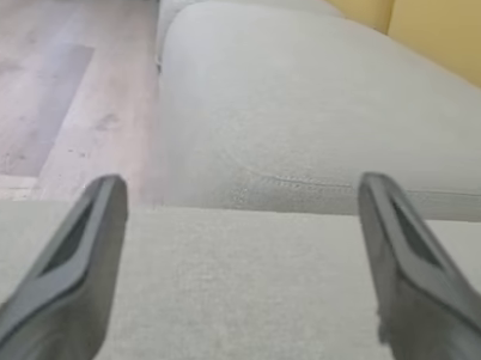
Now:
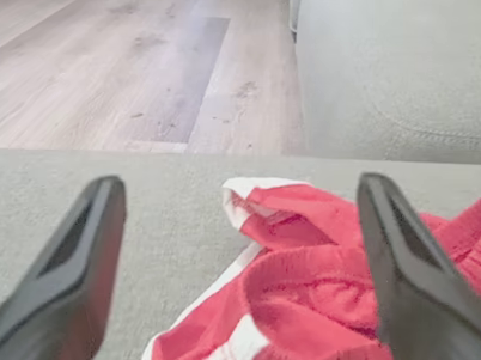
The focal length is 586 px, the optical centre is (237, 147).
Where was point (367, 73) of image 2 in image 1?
[220, 114]
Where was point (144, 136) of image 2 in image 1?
out of view
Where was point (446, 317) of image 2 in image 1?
on the gripper
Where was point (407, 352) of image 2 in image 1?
on the gripper
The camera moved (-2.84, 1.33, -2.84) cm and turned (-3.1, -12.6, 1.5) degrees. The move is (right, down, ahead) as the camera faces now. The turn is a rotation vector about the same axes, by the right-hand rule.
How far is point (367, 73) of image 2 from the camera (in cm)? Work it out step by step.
Match in image 1: (220, 114)
Lens distortion: small
Without the rotation = (220, 114) rotated by (3.1, 12.6, -1.5) degrees = (349, 80)
Disparity in x = 349 - 367 = -18 px
Pixels from centre = 349 - 237 = 112 px
Depth = (focal length * move right - pixels from centre * move ahead) / disparity = (586 * (-2.84) - 112 * (-2.84)) / (-18) = (-1664.24 - (-318.08)) / (-18) = -1346.16 / (-18) = 74.8 cm
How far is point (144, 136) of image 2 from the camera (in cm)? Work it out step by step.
Match in image 1: out of view, so can't triangulate
Depth by eye: about 133.1 cm
